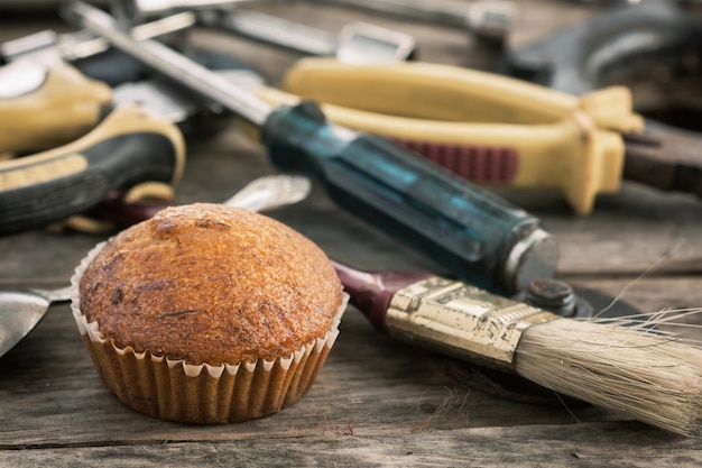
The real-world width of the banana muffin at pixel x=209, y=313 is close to 2.5 inches.
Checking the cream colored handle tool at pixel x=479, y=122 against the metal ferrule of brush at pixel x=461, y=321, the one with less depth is the metal ferrule of brush.
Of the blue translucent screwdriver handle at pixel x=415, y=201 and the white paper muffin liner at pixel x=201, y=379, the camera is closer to the white paper muffin liner.
